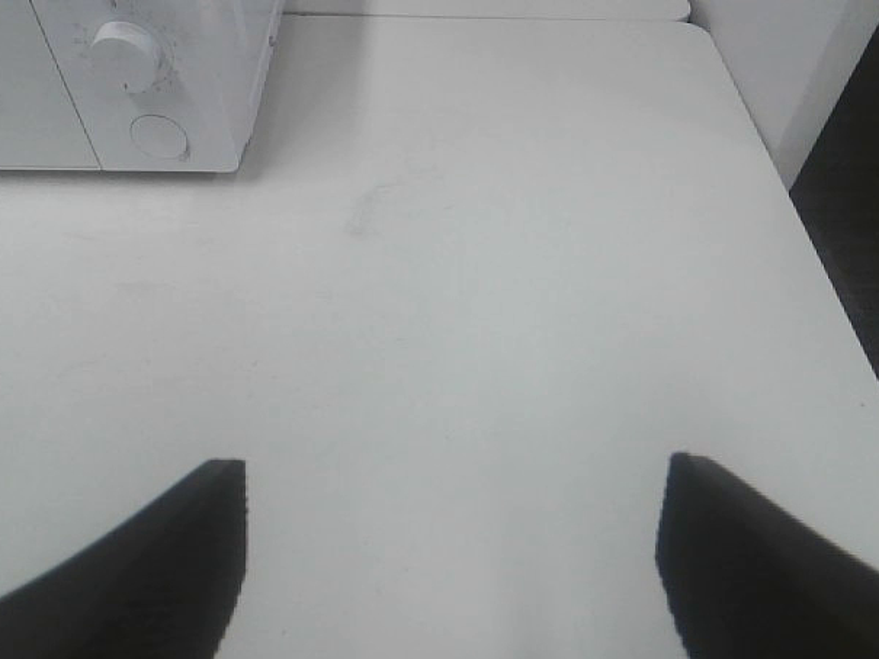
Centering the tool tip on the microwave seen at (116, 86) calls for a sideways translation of 0.189 meters left.
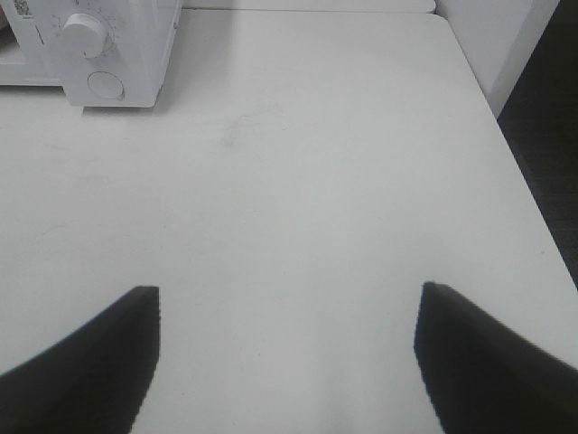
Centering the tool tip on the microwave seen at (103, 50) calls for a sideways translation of 0.172 meters left.
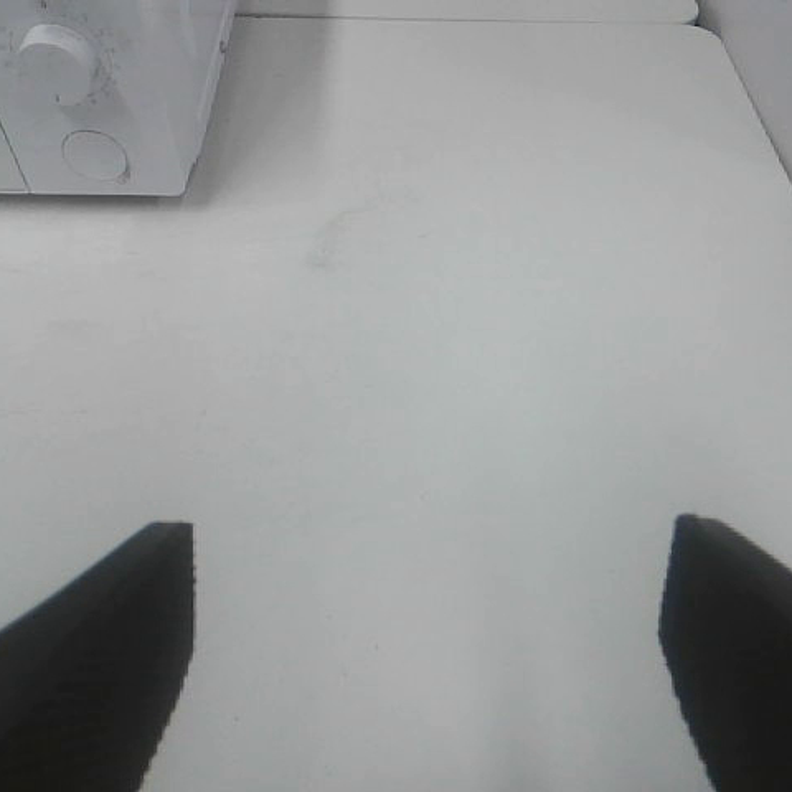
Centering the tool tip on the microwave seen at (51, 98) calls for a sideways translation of 0.187 meters left.
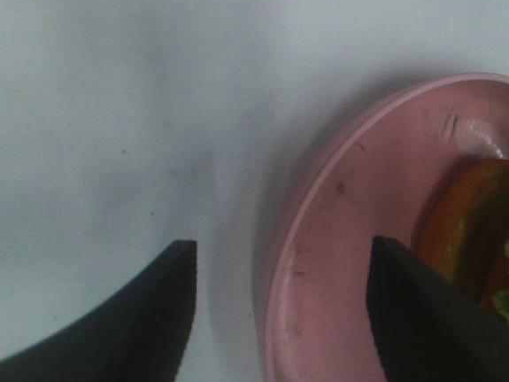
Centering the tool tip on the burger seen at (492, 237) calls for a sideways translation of 0.094 meters right.
